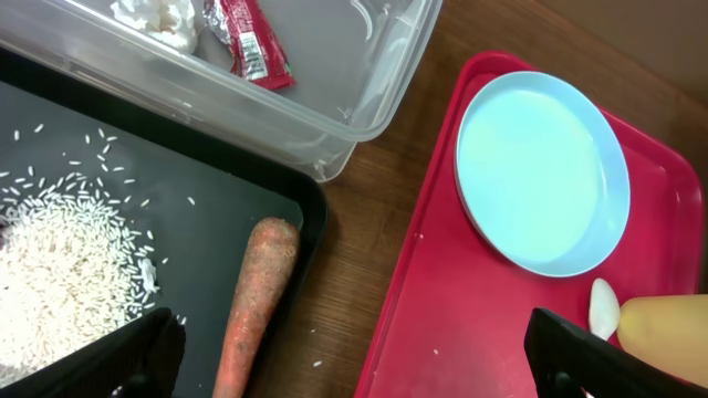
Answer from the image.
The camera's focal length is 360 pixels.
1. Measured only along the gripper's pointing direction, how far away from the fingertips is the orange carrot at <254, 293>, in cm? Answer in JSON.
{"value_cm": 10.6}
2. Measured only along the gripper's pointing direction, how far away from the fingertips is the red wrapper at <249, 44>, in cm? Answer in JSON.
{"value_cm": 22.1}
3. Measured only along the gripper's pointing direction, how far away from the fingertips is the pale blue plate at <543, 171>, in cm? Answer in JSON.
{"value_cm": 24.7}
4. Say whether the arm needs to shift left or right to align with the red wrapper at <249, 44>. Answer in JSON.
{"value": "left"}
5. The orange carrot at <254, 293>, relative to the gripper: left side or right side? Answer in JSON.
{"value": "left"}
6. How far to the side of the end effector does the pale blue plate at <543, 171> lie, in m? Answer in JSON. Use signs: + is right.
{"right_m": 0.181}
